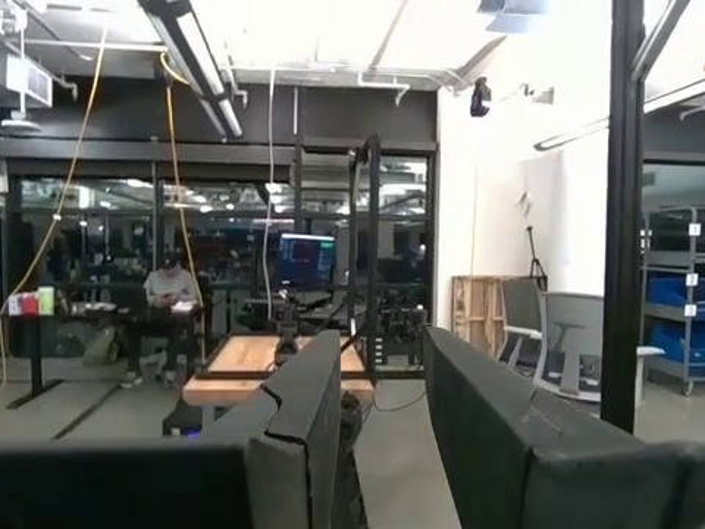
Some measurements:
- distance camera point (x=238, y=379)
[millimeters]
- Roughly 1966 millimeters
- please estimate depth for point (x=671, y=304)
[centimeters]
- Roughly 441.2 centimeters
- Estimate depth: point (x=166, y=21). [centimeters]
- Roughly 203.8 centimeters
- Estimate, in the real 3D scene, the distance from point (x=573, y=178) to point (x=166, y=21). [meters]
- Roughly 3.706 meters
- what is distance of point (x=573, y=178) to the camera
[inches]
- Roughly 173.5 inches
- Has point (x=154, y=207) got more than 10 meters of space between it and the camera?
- No
